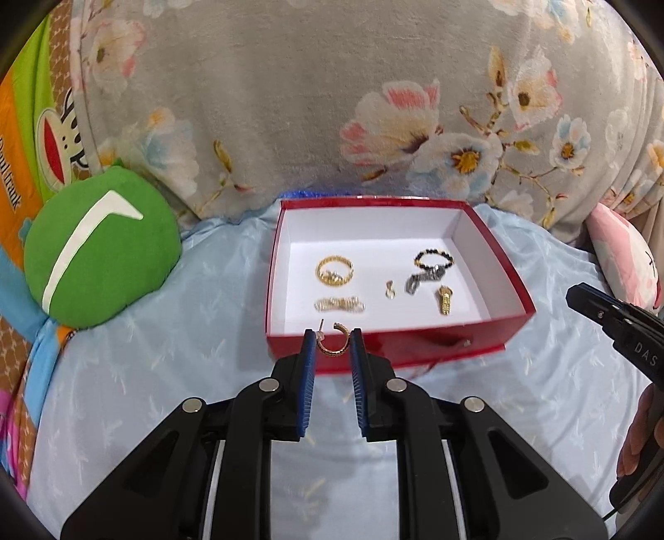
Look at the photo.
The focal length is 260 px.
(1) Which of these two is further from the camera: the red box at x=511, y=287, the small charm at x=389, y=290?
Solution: I think the small charm.
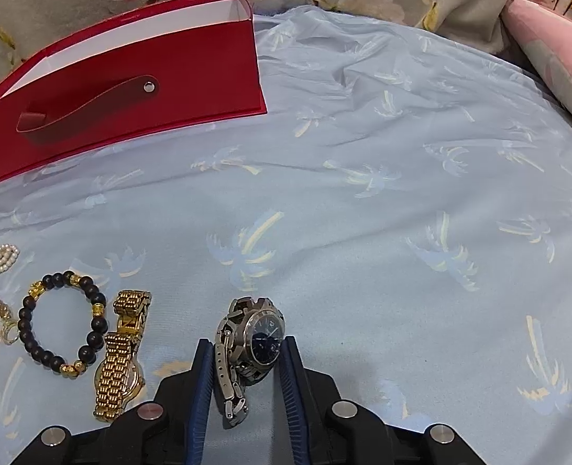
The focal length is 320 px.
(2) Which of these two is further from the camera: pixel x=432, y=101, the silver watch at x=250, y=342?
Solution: I think pixel x=432, y=101.
